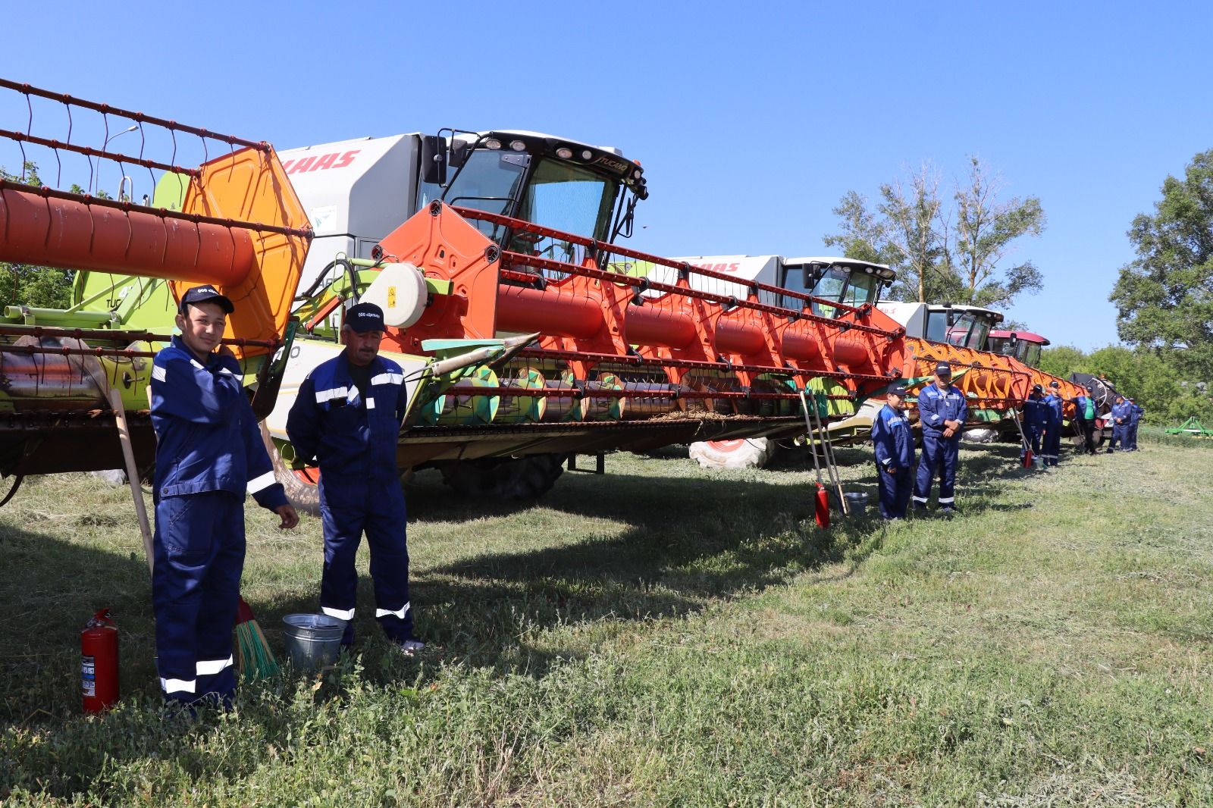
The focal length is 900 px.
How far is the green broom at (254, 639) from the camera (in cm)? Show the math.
Edge pixels: (239, 597), (275, 674)
Real size ≈ 34.9 cm
Size in the image = sqrt((275 - 239)^2 + (674 - 597)^2) = 85 px
Distance = focal length * real size / size in the image = 900 * 34.9 / 85 = 369.5 cm
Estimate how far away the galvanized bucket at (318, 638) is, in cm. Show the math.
Edge pixels: (283, 632), (344, 632)
Real size ≈ 25.5 cm
Size in the image = 344 - 283 = 61 px
Distance = focal length * real size / size in the image = 900 * 25.5 / 61 = 376.2 cm
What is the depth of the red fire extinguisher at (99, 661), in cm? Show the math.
Edge pixels: (98, 610), (100, 711)
Real size ≈ 37.1 cm
Size in the image = sqrt((100 - 98)^2 + (711 - 610)^2) = 101 px
Distance = focal length * real size / size in the image = 900 * 37.1 / 101 = 330.6 cm
